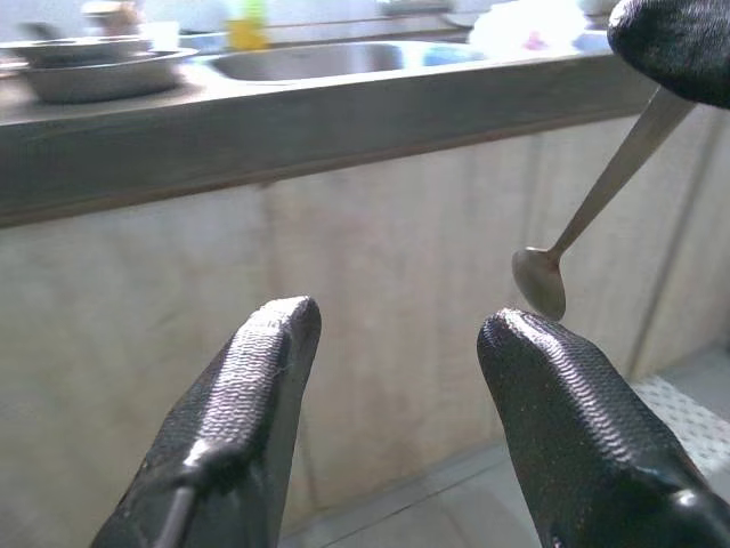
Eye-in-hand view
closest between pixel 236,21 and pixel 711,316	Pixel 236,21
depth of pixel 110,304	19 inches
lens-to-pixel 682,393 distance	44 inches
camera depth of pixel 205,79	21 inches
pixel 495,231 z distance from camera	26 inches
